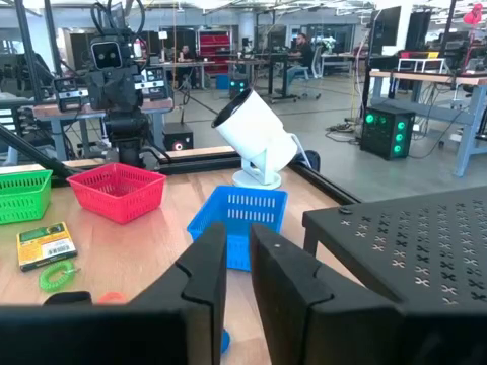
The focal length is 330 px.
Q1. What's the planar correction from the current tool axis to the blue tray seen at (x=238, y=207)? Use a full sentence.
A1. To line the gripper up with the blue tray seen at (x=238, y=207) in its own frame, it should move 3.5 cm right and 17.1 cm down.

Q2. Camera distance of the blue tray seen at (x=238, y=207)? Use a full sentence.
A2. The blue tray seen at (x=238, y=207) is at a depth of 52.9 cm.

